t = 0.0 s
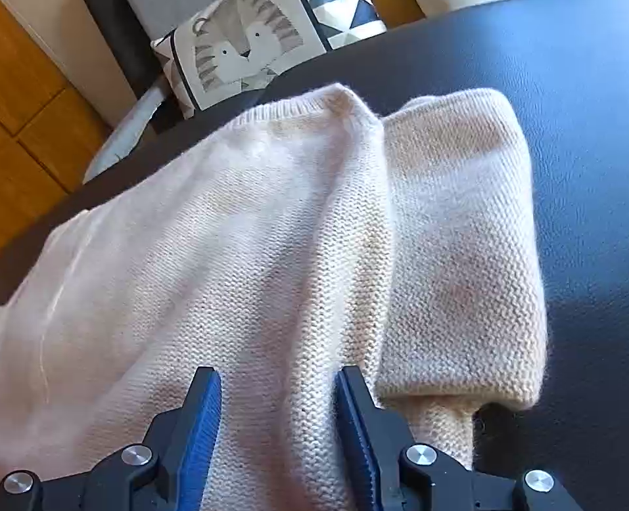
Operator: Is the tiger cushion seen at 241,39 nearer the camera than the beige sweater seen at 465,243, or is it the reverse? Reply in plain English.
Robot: Should be the beige sweater.
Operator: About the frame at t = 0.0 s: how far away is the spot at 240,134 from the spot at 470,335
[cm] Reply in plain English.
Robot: Looks like 18.1 centimeters.
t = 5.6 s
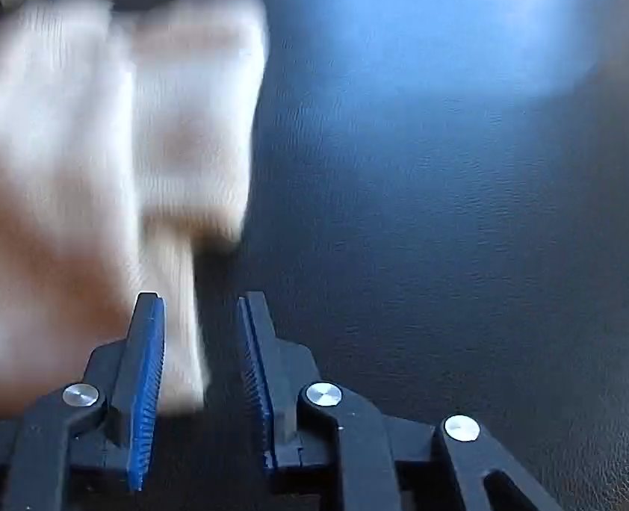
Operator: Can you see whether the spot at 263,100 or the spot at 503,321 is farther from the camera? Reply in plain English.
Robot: the spot at 263,100
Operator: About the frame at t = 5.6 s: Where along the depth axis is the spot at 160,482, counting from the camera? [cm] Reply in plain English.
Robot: That's 13.4 centimeters.
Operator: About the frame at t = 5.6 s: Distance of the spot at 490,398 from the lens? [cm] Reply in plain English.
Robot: 14.6 centimeters from the camera.
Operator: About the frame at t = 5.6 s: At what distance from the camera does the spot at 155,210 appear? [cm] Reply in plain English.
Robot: Approximately 16.5 centimeters.
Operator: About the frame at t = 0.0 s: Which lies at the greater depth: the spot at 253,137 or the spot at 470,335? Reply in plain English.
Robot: The spot at 253,137 is the farther one.
